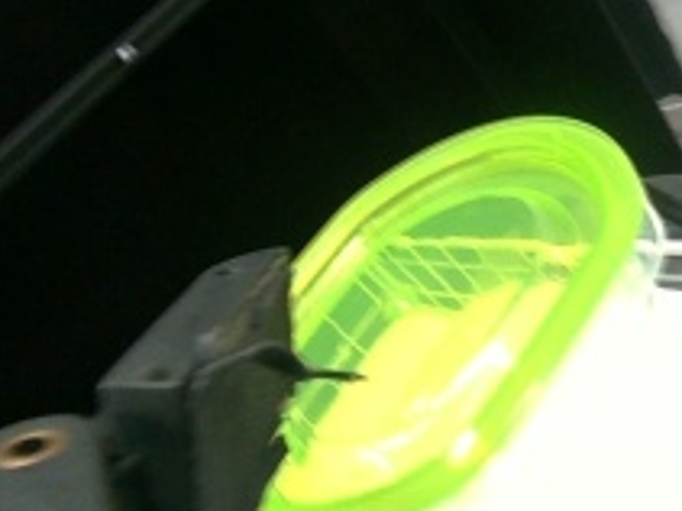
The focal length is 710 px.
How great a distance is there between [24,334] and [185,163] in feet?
1.089

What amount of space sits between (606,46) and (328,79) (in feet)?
1.534

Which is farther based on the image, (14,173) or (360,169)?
(360,169)

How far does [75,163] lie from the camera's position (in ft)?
3.519

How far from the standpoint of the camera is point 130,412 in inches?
3.08

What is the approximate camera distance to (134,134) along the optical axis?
43.31 inches

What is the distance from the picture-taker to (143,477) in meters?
0.080

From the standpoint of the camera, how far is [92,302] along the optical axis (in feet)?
3.607

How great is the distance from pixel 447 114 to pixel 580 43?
0.290 metres

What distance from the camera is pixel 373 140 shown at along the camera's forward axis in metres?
1.278

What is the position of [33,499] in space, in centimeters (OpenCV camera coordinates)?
(-2.7, 2.2, 6.8)

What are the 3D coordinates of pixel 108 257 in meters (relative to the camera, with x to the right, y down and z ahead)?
(-0.335, 0.002, 1.104)

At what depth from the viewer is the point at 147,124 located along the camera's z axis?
3.634 ft

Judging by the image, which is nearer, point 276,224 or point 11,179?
point 11,179

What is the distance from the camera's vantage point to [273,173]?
1.201m

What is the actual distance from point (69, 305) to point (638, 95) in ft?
3.003

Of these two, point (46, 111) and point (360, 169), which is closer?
point (46, 111)
